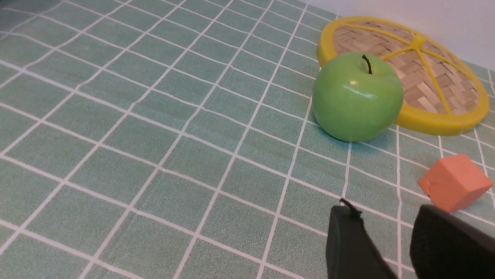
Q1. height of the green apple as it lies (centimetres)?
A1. It stands 7 centimeters high.

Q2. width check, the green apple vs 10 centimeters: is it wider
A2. No

